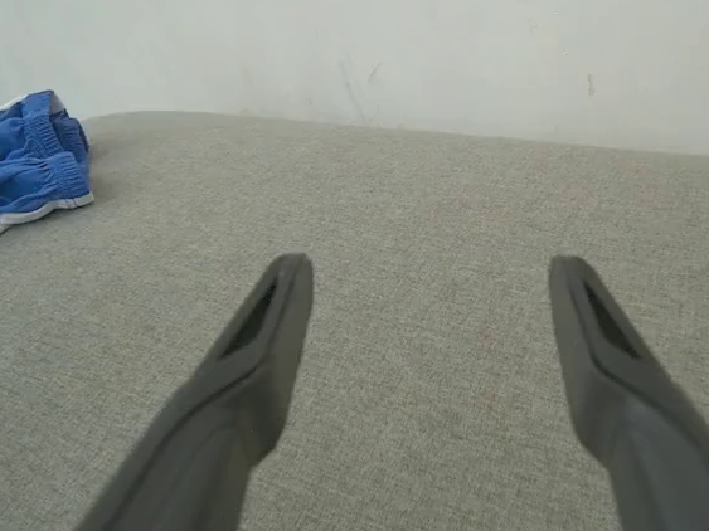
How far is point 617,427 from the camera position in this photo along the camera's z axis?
77 mm

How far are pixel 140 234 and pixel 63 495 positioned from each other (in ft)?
0.576

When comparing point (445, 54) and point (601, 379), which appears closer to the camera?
point (601, 379)

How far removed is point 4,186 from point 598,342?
0.452 meters

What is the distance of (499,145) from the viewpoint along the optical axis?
435 mm

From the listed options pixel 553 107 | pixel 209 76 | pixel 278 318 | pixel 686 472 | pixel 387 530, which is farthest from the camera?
pixel 209 76

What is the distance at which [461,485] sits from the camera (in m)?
0.221

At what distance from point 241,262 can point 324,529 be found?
0.166 metres

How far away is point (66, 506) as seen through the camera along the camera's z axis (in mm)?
261

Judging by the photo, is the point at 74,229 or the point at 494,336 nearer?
the point at 494,336

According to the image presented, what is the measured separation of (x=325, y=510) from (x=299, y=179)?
0.248m

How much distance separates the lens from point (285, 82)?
0.711m

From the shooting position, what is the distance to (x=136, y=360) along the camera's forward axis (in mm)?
309

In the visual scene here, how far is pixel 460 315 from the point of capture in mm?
284

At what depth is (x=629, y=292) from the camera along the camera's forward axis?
0.902 feet

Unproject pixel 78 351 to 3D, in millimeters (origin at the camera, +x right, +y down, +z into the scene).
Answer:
(-131, 40, 324)

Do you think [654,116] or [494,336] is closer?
[494,336]

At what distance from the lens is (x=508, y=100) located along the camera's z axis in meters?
0.572

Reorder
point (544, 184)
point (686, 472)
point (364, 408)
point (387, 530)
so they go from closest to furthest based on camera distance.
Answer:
point (686, 472) < point (387, 530) < point (364, 408) < point (544, 184)

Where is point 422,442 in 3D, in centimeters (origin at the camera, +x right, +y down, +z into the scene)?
(2.5, 6.5, 23.7)

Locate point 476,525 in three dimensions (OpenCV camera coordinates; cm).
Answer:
(4.0, 8.4, 21.0)

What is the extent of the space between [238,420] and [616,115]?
20.77 inches

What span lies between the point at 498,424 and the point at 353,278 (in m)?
0.114
